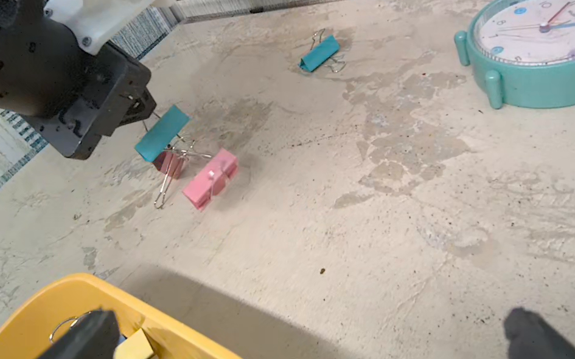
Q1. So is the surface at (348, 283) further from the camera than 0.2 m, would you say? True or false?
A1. true

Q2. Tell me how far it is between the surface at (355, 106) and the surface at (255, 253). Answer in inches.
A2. 6.9 in

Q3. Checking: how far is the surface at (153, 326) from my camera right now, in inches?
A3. 10.9 in

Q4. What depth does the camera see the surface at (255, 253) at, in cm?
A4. 35.6 cm

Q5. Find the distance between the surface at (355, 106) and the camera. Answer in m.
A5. 0.424 m

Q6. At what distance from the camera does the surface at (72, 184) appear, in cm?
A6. 57.6 cm

